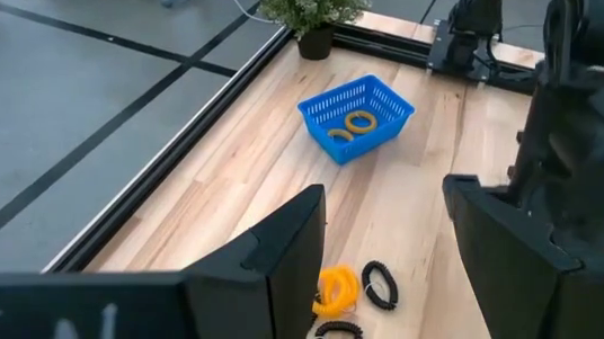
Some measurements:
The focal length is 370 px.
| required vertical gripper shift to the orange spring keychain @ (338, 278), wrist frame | down 9.7 inches |
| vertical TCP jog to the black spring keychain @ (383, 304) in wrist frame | down 10.5 inches |
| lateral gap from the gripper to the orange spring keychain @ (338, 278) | left 1.3 inches |
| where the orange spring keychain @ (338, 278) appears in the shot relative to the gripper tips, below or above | below |
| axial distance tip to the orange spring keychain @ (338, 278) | 9.9 inches |
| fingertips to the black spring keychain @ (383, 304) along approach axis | 9.2 inches |
